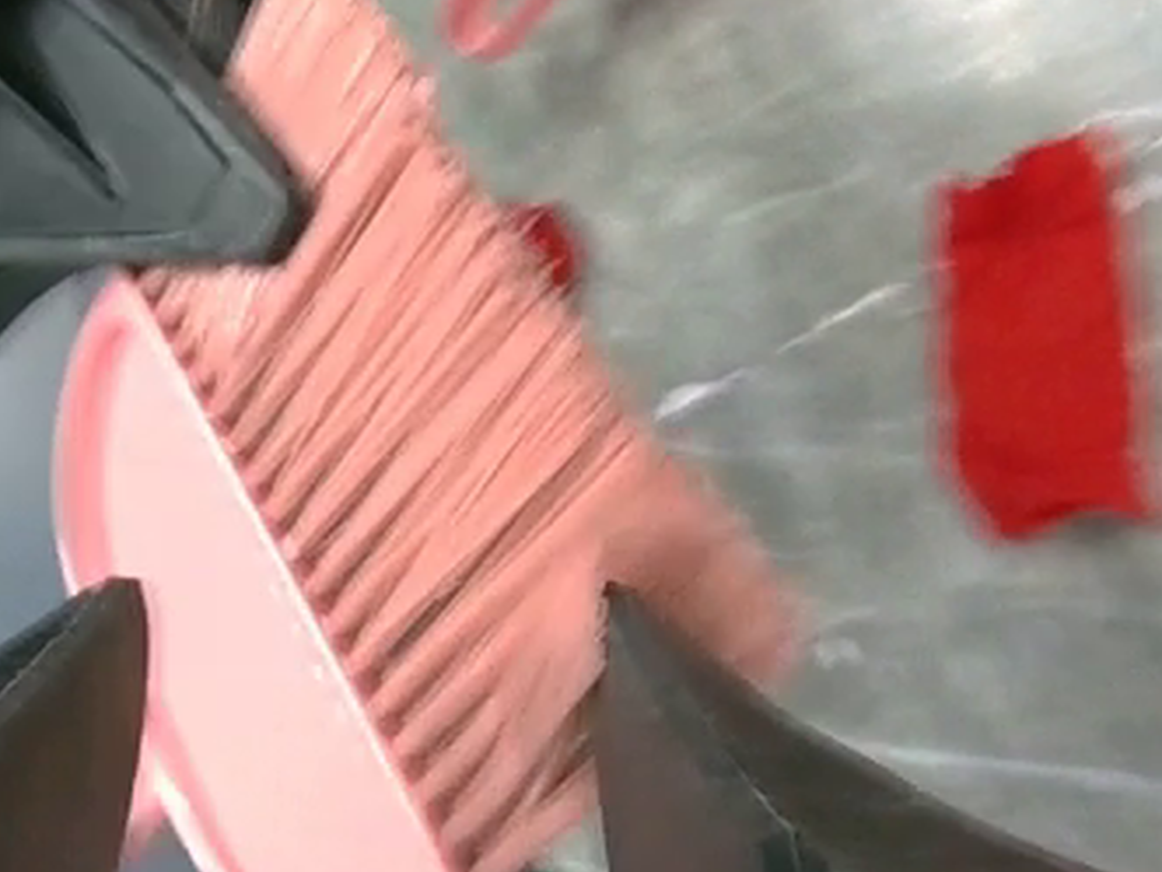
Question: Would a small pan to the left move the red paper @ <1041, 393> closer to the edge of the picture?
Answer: yes

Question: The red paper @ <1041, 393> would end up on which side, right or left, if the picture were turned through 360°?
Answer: right

